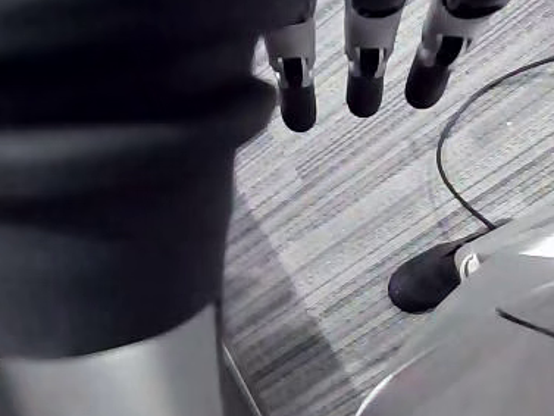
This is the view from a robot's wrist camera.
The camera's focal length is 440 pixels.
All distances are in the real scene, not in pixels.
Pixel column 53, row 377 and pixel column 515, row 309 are 102 millimetres apart.
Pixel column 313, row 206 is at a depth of 641 millimetres.
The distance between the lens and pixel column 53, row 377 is 63 millimetres.
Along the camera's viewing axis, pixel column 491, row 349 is 94 millimetres out.
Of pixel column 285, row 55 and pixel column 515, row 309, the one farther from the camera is pixel column 285, row 55.
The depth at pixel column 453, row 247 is 541 millimetres.
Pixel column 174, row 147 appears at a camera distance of 53 millimetres.
